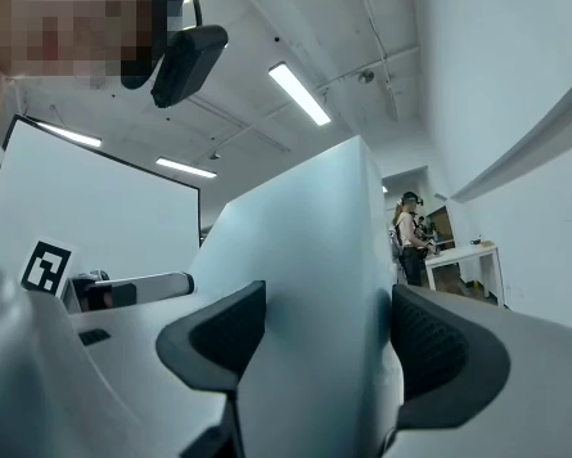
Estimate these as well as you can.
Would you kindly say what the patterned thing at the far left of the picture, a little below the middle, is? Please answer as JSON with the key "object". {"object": "black-and-white square marker"}
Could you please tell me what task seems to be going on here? Gripping a pale, boxy object
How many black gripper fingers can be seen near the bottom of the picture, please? There are two black gripper fingers.
what is distance of the surface at (432, 153) to the camera
In metres, please. Leave out the unit. 2.52
Find the distance between the white desk at (469, 252) and the surface at (342, 53). In metres, please. Leave out the unit. 2.77
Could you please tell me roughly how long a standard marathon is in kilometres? About 42 kilometres
Tell me the distance from the viewpoint to the white desk at (469, 252). In metres, please. Leave out the unit. 1.53
